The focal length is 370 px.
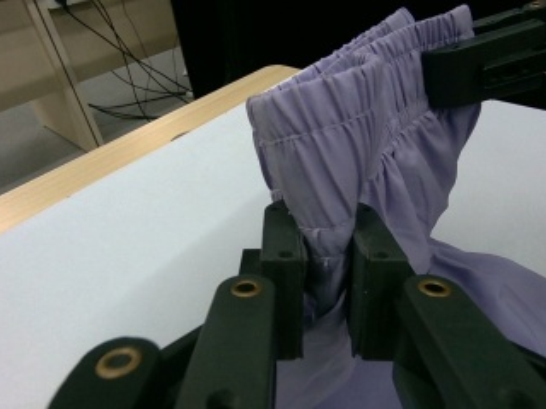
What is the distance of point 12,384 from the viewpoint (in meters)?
0.216

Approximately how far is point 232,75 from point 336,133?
143.7 centimetres

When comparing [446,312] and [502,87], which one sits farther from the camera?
[502,87]

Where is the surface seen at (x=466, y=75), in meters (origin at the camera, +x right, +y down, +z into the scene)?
(0.073, -0.048, 0.135)

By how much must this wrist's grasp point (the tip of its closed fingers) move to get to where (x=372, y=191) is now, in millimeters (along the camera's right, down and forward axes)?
(18, -12, 4)

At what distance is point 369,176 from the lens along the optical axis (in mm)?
106

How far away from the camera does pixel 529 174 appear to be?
1.049ft

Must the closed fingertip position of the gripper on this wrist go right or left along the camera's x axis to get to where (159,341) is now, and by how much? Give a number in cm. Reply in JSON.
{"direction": "left", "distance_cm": 8.3}

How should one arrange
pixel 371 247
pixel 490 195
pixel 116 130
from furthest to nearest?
pixel 116 130
pixel 490 195
pixel 371 247

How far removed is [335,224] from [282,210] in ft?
0.059

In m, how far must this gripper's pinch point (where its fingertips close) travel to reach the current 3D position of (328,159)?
0.034

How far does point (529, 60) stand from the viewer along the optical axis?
0.415 feet

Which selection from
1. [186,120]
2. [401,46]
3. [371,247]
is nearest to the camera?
[371,247]

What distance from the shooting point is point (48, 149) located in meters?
1.804

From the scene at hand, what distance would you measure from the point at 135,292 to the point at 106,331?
31 millimetres

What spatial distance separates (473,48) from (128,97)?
7.235 ft

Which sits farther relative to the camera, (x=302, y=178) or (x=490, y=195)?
(x=490, y=195)

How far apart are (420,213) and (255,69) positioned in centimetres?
139.0

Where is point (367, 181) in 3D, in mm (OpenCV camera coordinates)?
(29, -7, 111)

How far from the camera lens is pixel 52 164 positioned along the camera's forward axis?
1693mm

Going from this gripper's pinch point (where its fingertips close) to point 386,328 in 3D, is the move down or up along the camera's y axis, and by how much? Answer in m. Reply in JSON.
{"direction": "down", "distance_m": 0.019}

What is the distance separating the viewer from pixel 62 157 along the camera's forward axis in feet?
5.703

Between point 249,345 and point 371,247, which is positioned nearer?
point 249,345

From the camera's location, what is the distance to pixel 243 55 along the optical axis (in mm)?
1370

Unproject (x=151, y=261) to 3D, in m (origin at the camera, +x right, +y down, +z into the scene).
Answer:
(-0.091, 0.043, 0.280)

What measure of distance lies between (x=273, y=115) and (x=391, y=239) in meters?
0.039

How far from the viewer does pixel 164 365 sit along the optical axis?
0.205ft
